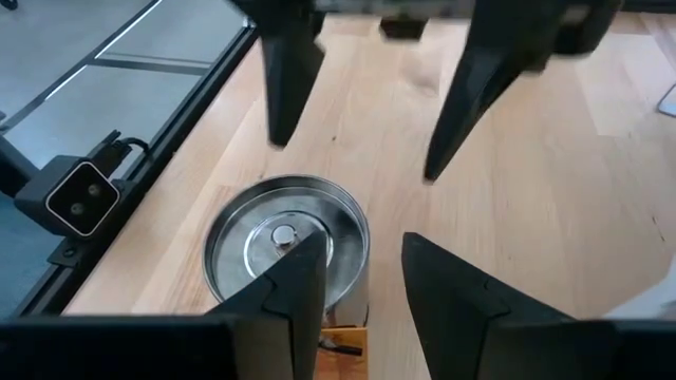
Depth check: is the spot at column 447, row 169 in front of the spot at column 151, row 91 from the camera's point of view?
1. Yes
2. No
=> 1. Yes
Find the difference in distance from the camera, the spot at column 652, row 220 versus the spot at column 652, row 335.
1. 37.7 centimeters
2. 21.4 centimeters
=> 2. 21.4 centimeters
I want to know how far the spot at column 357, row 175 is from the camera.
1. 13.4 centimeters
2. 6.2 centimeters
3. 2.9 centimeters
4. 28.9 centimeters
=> 4. 28.9 centimeters
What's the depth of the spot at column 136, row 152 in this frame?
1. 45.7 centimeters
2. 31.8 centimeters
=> 2. 31.8 centimeters
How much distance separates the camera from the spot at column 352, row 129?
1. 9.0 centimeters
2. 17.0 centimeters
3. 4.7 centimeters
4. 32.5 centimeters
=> 4. 32.5 centimeters
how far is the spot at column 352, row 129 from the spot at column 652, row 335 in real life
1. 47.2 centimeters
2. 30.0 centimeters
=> 2. 30.0 centimeters
